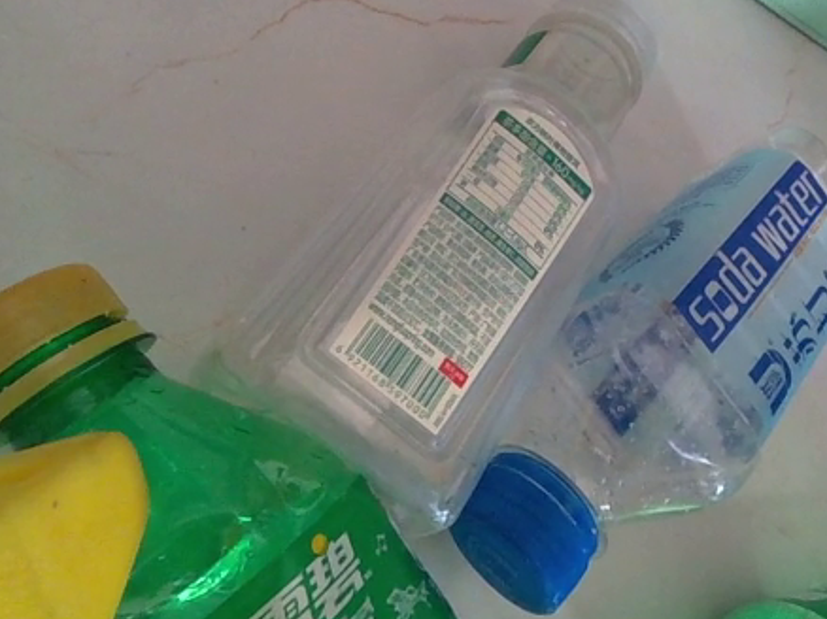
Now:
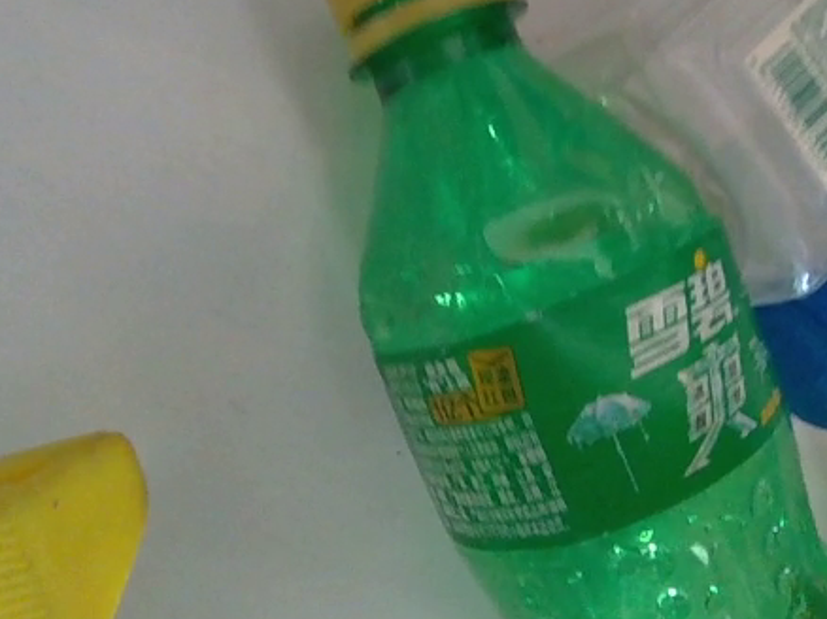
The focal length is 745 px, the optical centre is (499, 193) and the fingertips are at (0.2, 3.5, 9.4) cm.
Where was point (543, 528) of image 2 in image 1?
out of view
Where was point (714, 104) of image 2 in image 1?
[315, 391]
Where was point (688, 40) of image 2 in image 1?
[280, 345]
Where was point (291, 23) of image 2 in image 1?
out of view
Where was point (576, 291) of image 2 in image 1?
[201, 618]
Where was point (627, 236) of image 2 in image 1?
[247, 545]
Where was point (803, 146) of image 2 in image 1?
[401, 404]
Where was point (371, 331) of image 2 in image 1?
out of view
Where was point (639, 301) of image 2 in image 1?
[260, 607]
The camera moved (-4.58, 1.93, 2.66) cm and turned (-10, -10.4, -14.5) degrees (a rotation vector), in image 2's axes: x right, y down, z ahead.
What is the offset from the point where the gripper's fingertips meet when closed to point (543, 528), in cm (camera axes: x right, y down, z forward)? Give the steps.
In image 1: out of view, so can't triangulate
Estimated depth ~ 10.0 cm
Right of the camera = (x - centre x) * depth / focal length = (543 - 499) * 10.0 / 745 = 0.6 cm
Down from the camera = (y - centre y) * depth / focal length = (528 - 193) * 10.0 / 745 = 4.5 cm
From the fingertips = (right, down, depth) - fingertips = (0.6, 4.5, 10.0) - (0.2, 3.5, 9.4) = (0.4, 1.0, 0.6) cm
Between the fingers? maybe
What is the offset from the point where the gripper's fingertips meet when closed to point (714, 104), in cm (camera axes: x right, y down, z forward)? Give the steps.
In image 1: (315, 391)
Lens distortion: small
Without the rotation = (315, 391) rotated by (10, 10.4, 14.5) degrees = (431, 221)
Shift in x = 431 - 714 = -283 px
Pixels from centre = 431 - 499 = -68 px
Depth = (focal length * move right - pixels from centre * move ahead) / shift = (745 * (-4.58) - (-68) * 2.66) / (-283) = (-3412.1 - (-180.88)) / (-283) = -3231.22 / (-283) = 11.4 cm
Right of the camera = (x - centre x) * depth / focal length = (714 - 499) * 11.4 / 745 = 3.3 cm
Down from the camera = (y - centre y) * depth / focal length = (104 - 193) * 11.4 / 745 = -1.4 cm
From the fingertips = (right, down, depth) - fingertips = (3.3, -1.4, 11.4) - (0.2, 3.5, 9.4) = (3.1, -4.9, 2.0) cm
Between the fingers? no
